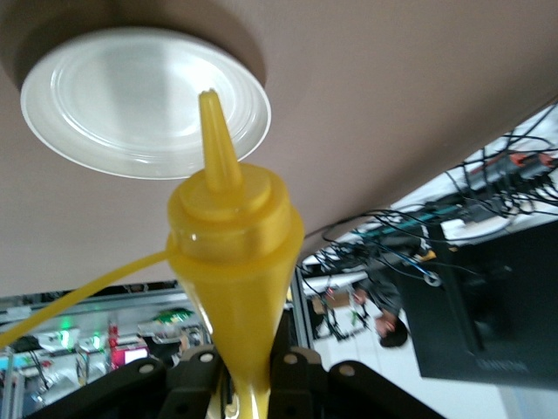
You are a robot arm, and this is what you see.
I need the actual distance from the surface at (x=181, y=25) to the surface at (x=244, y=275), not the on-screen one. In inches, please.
8.5 in
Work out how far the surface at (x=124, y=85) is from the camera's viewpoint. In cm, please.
27.3 cm
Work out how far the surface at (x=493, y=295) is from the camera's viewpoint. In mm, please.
1058 mm
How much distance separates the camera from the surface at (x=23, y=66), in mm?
243 mm
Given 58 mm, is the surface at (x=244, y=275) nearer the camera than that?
No
